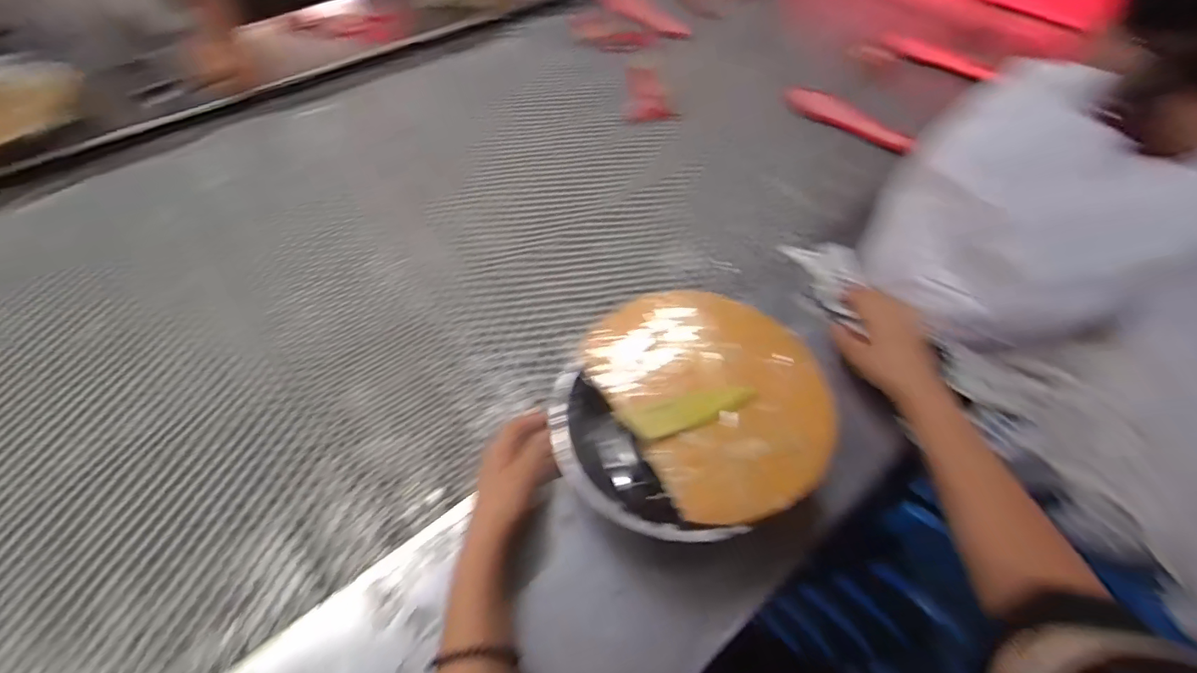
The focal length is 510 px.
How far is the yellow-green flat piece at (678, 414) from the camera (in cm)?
47.1
